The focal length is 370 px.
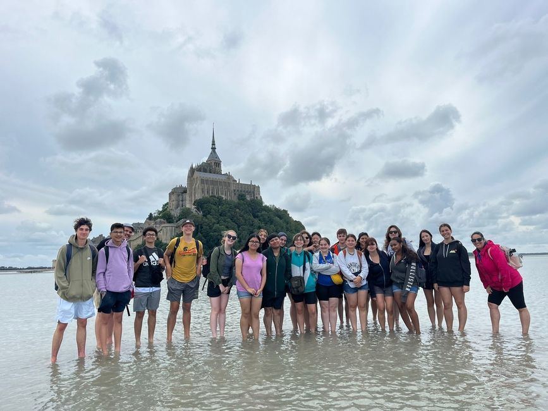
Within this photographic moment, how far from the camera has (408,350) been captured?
21.1 feet

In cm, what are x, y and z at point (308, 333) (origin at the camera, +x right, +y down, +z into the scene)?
(75, 280, 814)

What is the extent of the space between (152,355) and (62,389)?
72.2 inches

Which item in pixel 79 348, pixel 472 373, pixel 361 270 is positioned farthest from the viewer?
pixel 361 270

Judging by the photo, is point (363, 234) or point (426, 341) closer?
point (426, 341)

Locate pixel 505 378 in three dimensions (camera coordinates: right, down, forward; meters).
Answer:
(3.08, 2.30, 4.94)

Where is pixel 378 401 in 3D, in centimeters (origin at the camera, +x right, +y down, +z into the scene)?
(118, 222, 422)

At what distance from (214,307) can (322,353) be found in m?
2.62

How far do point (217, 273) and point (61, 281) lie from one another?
285 cm

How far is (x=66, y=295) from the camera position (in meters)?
6.03

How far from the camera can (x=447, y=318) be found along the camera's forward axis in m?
8.03

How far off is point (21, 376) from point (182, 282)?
2925mm

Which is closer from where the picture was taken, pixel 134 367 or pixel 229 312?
pixel 134 367

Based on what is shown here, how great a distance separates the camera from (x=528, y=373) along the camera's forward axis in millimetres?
5148

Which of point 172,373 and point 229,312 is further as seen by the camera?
point 229,312

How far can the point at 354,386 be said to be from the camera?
15.5 ft

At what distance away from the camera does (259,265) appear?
7.40 meters

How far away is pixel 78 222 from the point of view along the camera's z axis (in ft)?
20.2

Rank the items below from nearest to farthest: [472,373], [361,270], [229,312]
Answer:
[472,373]
[361,270]
[229,312]

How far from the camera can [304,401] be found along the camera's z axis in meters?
4.27

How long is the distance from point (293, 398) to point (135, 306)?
13.2 feet

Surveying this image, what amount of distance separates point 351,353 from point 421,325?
3.67m

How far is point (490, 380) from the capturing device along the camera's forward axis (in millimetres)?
4832
